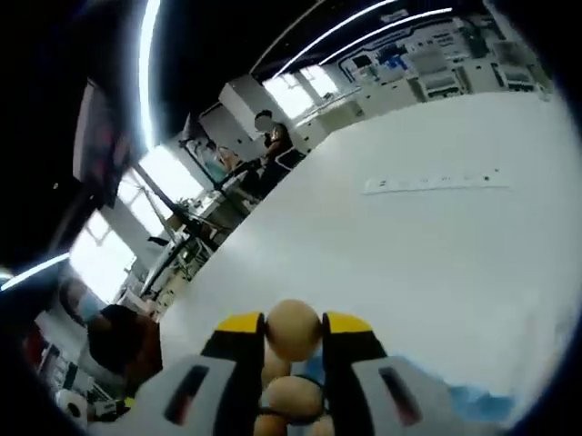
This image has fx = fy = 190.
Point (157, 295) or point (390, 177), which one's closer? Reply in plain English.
Point (390, 177) is closer.

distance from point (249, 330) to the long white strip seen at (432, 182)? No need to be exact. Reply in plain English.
Best guess: 33 cm.

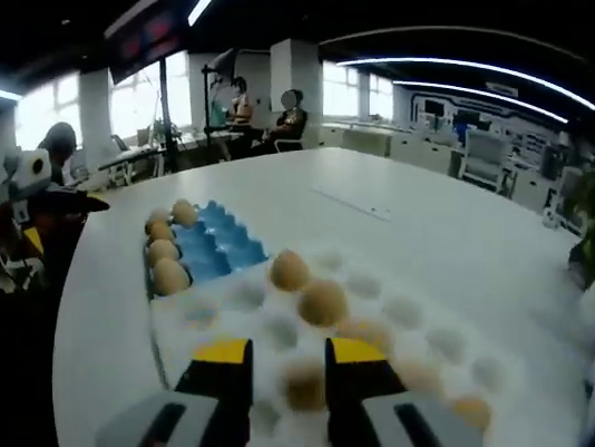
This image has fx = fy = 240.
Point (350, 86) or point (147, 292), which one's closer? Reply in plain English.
Point (147, 292) is closer.

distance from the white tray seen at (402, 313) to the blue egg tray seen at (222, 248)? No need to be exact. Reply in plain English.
Best guess: 22 cm.

